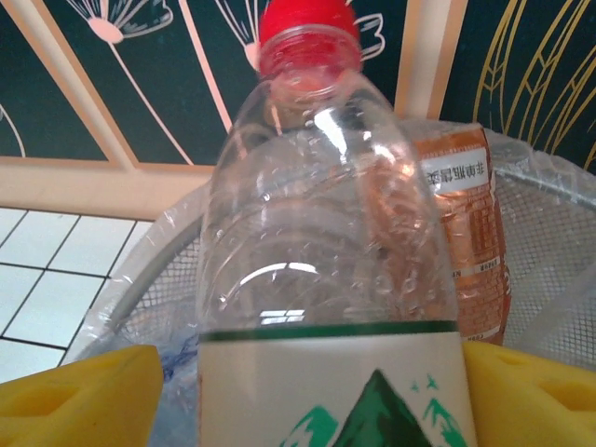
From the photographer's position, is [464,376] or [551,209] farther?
[551,209]

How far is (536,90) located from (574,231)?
0.200 meters

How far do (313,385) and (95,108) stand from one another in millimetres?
441

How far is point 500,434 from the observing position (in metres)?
0.072

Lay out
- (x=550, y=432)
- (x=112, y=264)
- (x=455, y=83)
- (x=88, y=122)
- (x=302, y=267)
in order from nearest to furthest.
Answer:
(x=550, y=432)
(x=302, y=267)
(x=455, y=83)
(x=88, y=122)
(x=112, y=264)

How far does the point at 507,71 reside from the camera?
30.0 cm

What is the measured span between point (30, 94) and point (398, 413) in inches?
19.65

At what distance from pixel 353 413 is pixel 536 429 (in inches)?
1.23

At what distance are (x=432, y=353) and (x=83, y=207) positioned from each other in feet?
2.034

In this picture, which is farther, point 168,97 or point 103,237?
point 103,237

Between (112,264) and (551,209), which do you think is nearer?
(551,209)

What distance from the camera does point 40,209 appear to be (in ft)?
1.953

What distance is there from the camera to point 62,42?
1.136ft

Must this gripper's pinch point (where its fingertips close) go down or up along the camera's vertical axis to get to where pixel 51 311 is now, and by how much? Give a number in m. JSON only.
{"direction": "down", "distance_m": 0.076}

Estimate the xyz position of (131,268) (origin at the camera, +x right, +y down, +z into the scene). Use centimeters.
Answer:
(-6.9, 1.7, 15.3)

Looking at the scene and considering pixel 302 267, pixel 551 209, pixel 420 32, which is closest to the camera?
pixel 302 267

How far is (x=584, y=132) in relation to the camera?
0.334 meters

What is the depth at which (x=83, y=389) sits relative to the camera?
6.8 cm

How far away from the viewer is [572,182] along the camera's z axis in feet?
0.544

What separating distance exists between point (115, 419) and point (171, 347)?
7.9cm

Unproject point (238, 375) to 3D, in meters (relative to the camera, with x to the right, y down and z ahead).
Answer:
(-0.011, 0.028, 0.069)

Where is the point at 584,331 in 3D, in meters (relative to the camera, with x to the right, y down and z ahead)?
(0.138, 0.050, 0.176)

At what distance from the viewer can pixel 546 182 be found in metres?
0.169

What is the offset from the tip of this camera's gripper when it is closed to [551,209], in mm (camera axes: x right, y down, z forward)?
(116, -43, 76)

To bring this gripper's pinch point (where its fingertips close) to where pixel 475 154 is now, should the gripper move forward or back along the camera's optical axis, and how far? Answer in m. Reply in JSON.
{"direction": "forward", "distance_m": 0.037}

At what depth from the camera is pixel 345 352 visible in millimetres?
65

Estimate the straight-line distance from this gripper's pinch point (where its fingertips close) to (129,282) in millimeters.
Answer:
92
